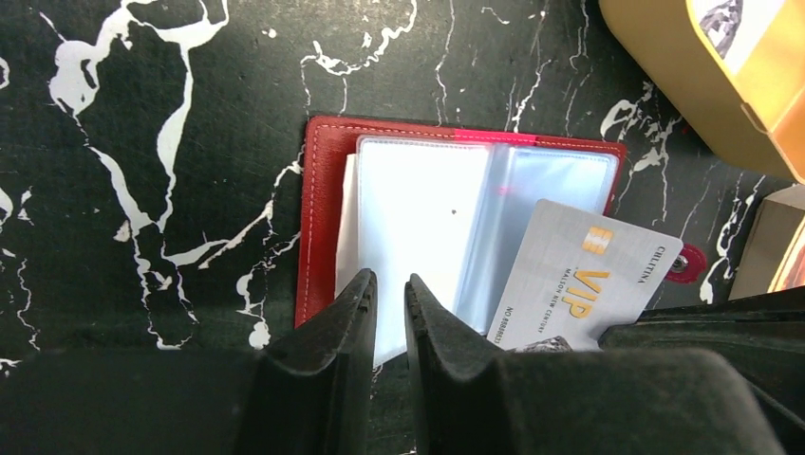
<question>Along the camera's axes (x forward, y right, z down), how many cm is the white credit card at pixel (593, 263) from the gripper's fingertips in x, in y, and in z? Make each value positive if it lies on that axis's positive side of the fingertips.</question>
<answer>(1.4, 8.2, -0.5)</answer>
